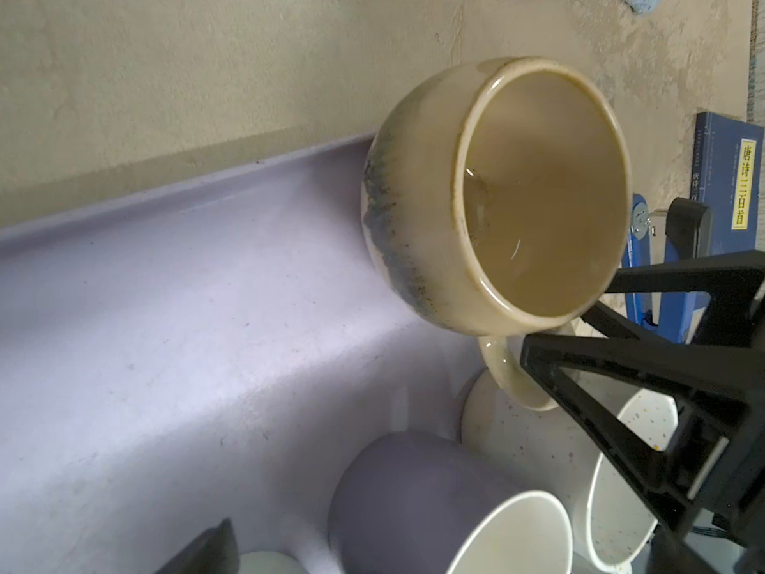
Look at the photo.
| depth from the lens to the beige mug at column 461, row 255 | 5.0 inches. |
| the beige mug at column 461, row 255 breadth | 4.0 inches. |
